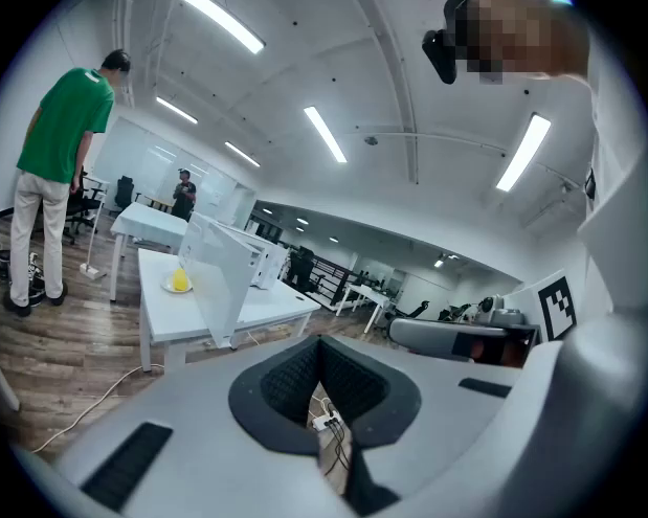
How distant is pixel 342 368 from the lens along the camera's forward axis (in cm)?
7.9

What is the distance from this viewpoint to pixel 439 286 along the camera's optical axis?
14.447 ft

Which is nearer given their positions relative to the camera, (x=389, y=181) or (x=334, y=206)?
(x=389, y=181)

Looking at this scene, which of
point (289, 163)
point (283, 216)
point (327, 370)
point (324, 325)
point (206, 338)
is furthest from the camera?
point (283, 216)

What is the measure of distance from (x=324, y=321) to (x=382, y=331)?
1.60 meters

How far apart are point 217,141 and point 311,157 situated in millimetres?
3277

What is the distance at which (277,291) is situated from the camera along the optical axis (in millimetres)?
928

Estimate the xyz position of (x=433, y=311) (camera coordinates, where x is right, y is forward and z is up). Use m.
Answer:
(3.589, 4.457, -1.705)

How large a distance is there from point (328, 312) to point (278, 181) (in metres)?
4.67

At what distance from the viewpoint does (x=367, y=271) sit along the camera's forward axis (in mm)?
5213

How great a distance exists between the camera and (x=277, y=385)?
0.213 feet

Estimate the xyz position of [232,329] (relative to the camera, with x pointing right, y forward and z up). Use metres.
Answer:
(-0.214, 0.323, -0.167)

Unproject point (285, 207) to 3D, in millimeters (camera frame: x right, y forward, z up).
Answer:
(-1392, 5445, 1858)

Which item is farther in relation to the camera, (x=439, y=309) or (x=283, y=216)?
(x=283, y=216)

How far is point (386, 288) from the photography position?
4.95 m

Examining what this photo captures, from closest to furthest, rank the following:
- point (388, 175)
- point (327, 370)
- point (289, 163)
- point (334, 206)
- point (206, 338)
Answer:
point (327, 370) < point (206, 338) < point (388, 175) < point (334, 206) < point (289, 163)

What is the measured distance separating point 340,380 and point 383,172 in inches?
165.29

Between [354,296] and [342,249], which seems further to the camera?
[342,249]

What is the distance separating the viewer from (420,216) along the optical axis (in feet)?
9.96

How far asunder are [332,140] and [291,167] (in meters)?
3.14

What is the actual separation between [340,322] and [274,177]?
531.9cm

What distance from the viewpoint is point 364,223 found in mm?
3670

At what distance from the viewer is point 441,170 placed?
2477 millimetres
